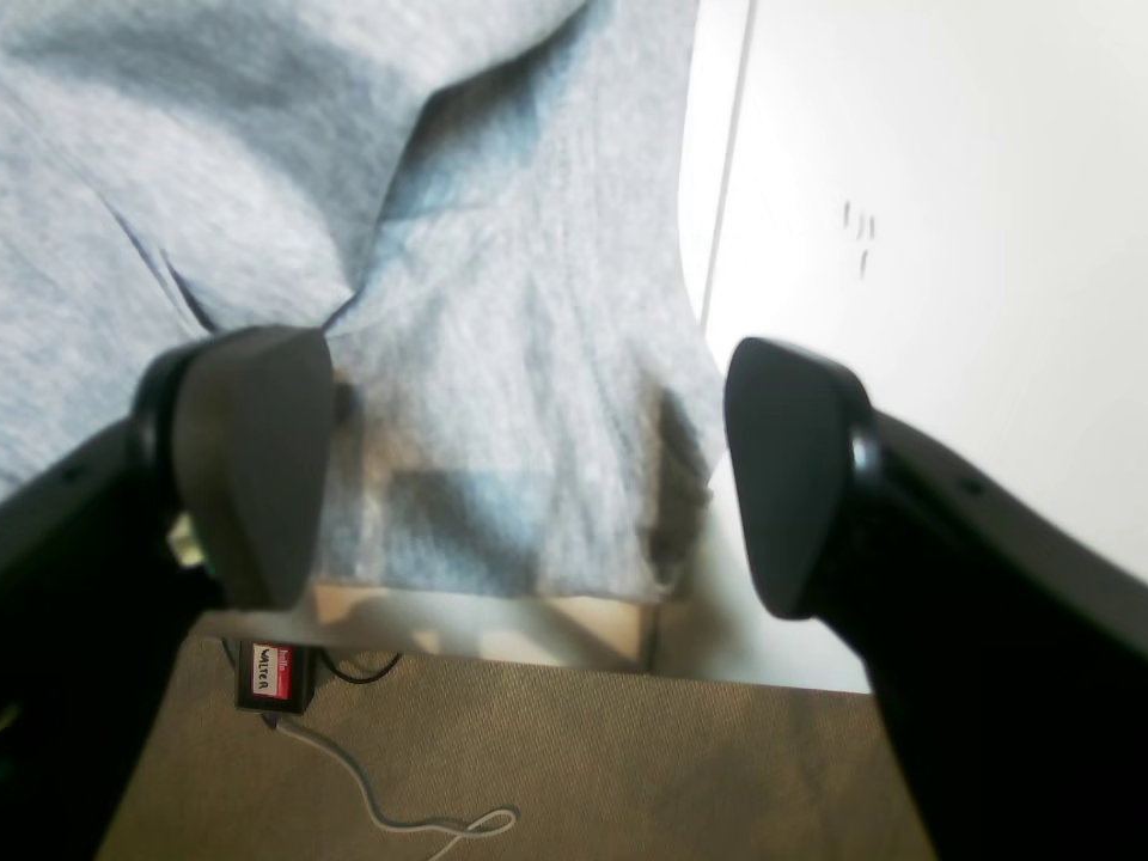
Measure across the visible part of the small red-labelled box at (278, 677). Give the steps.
True span ≈ 10.3 cm
Edge pixels: (237, 674), (312, 681)
Span in the image = √((312 − 237)² + (681 − 674)²) = 75 px
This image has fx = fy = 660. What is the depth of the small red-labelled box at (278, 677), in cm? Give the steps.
Distance = focal length × true span ÷ span in the image = 660 × 10.3 ÷ 75 = 90.6 cm
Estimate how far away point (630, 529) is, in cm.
15.0
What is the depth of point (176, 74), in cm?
12.6
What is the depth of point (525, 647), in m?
0.17
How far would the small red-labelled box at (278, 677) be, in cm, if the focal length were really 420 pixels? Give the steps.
Distance = focal length × true span ÷ span in the image = 420 × 10.3 ÷ 75 = 57.7 cm
